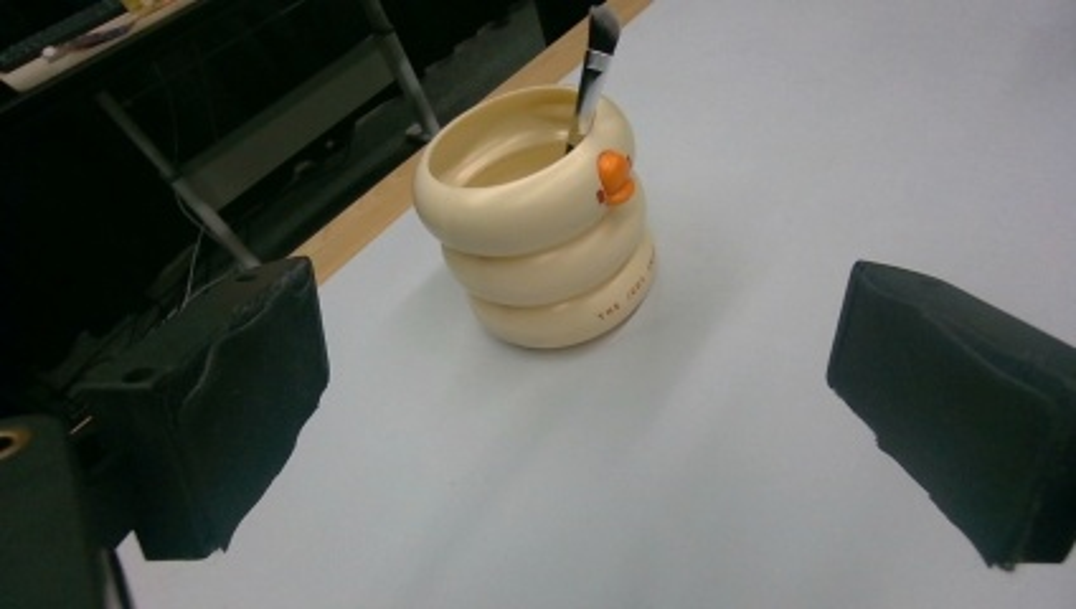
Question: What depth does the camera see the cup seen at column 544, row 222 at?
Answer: 22.1 centimetres or so.

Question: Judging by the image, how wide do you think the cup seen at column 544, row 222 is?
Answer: It's about 9.1 centimetres across.

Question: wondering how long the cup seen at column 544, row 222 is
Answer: Probably 13.0 centimetres.

